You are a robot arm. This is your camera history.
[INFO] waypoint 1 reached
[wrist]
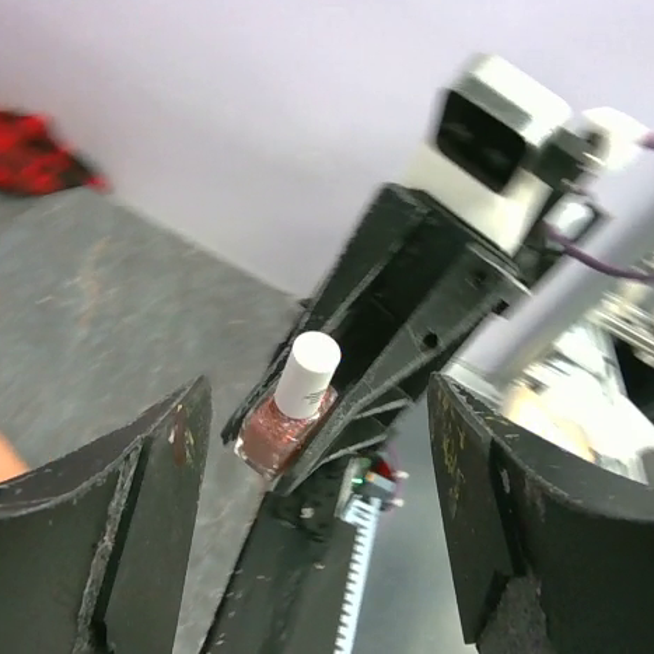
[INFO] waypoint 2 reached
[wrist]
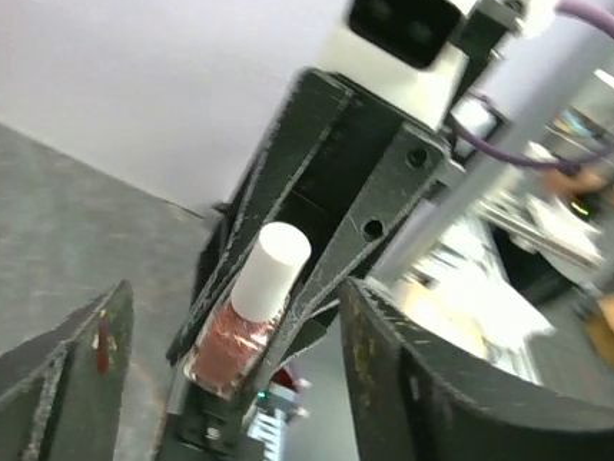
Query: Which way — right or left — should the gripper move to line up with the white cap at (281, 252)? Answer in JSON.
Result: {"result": "right"}
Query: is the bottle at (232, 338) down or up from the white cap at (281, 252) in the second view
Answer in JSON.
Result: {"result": "down"}
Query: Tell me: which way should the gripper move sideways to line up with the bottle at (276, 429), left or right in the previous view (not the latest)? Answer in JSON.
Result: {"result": "left"}
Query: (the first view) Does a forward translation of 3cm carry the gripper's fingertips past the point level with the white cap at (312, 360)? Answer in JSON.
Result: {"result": true}
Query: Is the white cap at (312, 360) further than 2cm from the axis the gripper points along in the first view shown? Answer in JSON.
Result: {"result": false}
